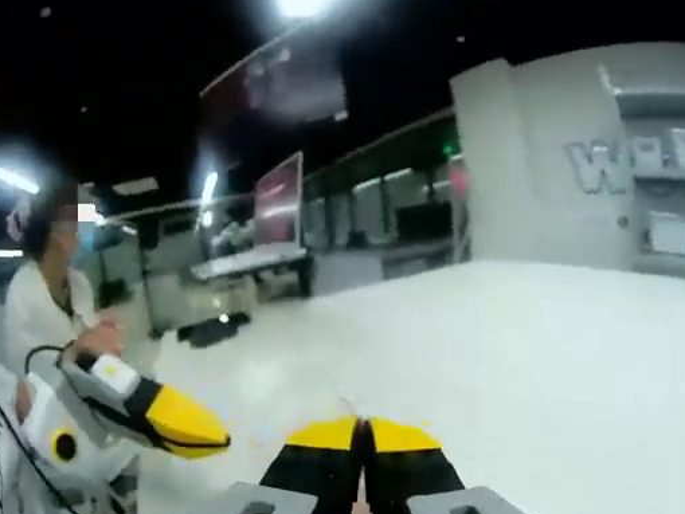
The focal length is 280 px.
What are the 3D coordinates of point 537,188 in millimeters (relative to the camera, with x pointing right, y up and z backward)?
(2027, 778, -2417)

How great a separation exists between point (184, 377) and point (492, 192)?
306.6cm

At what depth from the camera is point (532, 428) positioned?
0.536 ft

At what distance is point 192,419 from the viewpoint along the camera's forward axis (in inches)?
4.66

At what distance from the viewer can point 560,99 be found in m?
1.979

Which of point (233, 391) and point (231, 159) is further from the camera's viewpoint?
point (231, 159)

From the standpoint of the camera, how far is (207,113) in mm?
839

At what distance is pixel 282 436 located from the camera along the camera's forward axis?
0.208 m

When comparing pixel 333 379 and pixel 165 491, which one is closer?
pixel 165 491

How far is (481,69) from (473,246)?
6.969 feet

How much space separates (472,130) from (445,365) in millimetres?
3180

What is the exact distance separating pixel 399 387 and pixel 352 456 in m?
0.222

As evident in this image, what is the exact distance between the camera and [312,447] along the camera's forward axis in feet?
0.257

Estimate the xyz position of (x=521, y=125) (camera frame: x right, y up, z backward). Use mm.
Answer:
(1814, 1421, -2287)

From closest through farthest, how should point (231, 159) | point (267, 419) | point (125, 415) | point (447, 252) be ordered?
1. point (125, 415)
2. point (267, 419)
3. point (231, 159)
4. point (447, 252)

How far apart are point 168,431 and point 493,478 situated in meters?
0.205

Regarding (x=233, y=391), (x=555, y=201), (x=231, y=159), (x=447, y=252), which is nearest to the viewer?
(x=233, y=391)

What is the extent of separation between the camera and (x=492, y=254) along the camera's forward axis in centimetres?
276.2

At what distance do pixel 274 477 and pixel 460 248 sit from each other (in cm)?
325.0

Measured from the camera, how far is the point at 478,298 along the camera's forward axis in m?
0.582

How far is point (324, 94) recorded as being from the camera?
60.6 centimetres

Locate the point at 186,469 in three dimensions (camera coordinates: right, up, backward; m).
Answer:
(-0.129, -0.165, -0.154)
